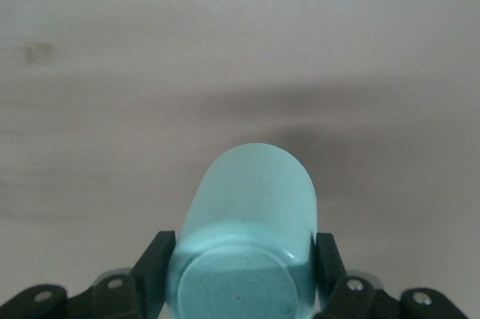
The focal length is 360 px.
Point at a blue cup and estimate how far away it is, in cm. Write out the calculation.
Location: (241, 283)
Edges: (178, 240), (313, 243)
Size in the image = sqrt((313 - 178)**2 + (243 - 240)**2) = 135 px
True size ~ 5.3 cm
Depth = focal length * true size / size in the image = 360 * 5.3 / 135 = 14.1 cm
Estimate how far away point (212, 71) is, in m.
0.36
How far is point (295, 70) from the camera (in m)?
0.36
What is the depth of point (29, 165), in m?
0.40
